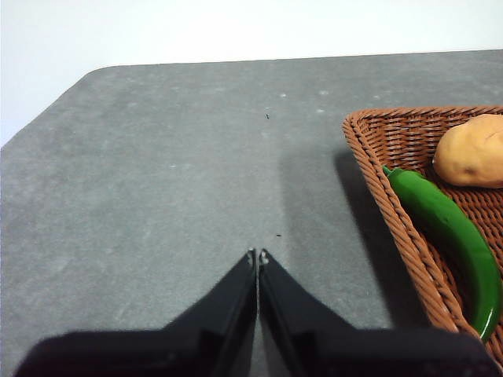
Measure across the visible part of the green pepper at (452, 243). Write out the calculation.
Physical span ≈ 3.1 cm
Opposite edges: (439, 251), (478, 229)
Apparent span = √((478 − 439)² + (251 − 229)²) = 45 px
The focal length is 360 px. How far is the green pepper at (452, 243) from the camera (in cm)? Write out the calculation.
Distance from the camera = focal length × physical span ÷ apparent span = 360 × 3.1 ÷ 45 = 24.8 cm
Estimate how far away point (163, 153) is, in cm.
43.1
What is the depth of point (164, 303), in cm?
25.6
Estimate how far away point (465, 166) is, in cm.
30.4
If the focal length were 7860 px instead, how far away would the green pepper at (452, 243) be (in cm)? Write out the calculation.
Distance from the camera = focal length × physical span ÷ apparent span = 7860 × 3.1 ÷ 45 = 541.5 cm
